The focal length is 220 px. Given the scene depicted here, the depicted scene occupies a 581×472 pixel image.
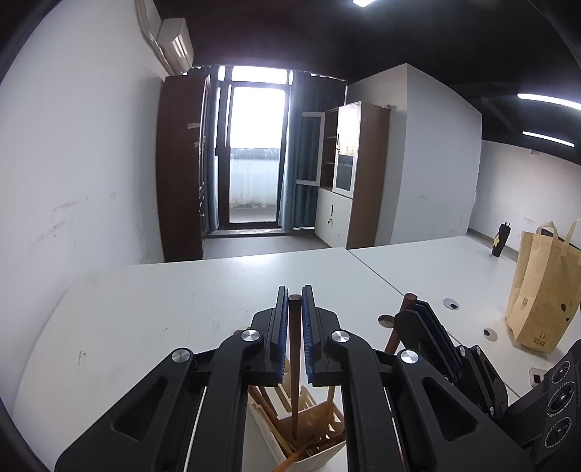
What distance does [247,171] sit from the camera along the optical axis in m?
2.63

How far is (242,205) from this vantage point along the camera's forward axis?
2.79 m

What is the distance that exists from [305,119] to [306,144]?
1.012 feet

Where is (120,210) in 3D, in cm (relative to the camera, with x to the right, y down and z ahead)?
(-94.5, -17.2, 94.5)

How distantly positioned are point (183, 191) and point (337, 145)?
62.75 inches

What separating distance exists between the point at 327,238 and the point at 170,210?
161.6 centimetres

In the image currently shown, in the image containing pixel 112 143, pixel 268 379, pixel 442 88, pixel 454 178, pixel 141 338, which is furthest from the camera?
pixel 454 178

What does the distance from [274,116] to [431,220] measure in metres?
2.18

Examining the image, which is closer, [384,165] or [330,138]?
[384,165]

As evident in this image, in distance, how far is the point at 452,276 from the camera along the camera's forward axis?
713 millimetres

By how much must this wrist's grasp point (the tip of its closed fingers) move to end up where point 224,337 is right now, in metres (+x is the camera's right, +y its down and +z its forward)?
(-0.147, 0.169, 0.302)

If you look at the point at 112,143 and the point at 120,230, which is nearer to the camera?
the point at 112,143

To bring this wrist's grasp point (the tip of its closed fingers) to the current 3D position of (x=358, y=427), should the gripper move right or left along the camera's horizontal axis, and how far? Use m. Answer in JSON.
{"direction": "right", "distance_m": 0.017}

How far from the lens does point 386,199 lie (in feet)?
6.63

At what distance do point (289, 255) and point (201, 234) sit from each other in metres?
1.31

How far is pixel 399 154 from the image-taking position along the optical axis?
1776 mm

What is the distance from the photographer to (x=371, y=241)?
2.19 m

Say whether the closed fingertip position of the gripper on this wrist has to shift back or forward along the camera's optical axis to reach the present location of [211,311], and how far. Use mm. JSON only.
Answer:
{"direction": "forward", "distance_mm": 377}

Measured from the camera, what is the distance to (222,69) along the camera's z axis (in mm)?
1970

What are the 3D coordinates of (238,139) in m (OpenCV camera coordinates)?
(-0.662, -1.229, 2.427)

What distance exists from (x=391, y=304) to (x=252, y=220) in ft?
8.23

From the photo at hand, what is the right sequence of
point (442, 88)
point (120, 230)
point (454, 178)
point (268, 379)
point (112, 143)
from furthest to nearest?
1. point (454, 178)
2. point (442, 88)
3. point (120, 230)
4. point (112, 143)
5. point (268, 379)

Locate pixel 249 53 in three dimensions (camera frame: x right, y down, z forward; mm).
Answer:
(-486, -2083, 1783)

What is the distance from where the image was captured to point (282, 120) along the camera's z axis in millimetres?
2463

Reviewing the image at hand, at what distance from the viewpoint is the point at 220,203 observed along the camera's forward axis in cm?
256.8

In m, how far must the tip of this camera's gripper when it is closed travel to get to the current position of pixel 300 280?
0.54

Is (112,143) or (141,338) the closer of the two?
(141,338)
